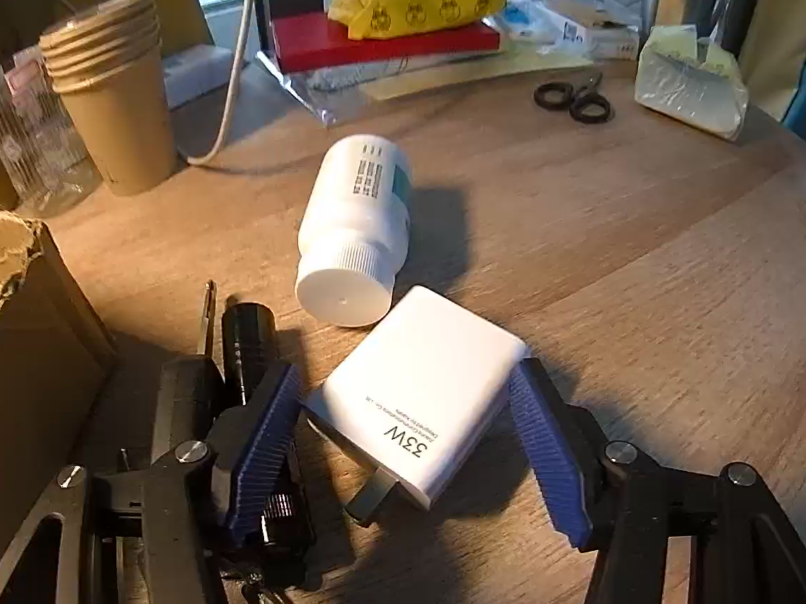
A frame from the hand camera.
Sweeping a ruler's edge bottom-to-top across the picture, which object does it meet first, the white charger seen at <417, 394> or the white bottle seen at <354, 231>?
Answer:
the white charger
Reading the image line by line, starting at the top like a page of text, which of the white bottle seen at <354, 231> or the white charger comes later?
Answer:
the white charger
